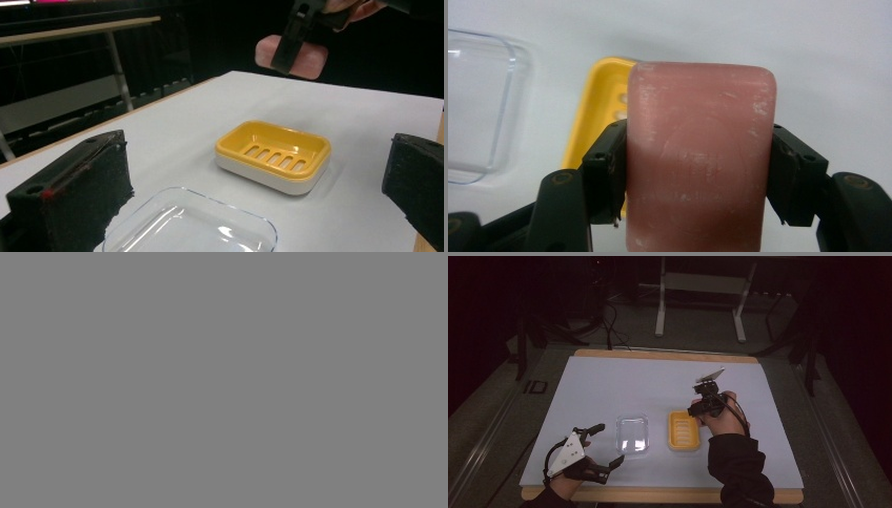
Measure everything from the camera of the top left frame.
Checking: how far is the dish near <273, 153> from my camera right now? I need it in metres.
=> 0.353 metres
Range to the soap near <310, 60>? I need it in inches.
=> 11.1 inches
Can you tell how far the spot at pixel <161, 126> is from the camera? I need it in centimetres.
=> 48.1 centimetres
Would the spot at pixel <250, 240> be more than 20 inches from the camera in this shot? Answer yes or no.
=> No
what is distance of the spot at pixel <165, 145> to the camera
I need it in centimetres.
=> 41.6 centimetres
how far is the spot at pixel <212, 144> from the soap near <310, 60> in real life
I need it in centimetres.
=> 19.3 centimetres
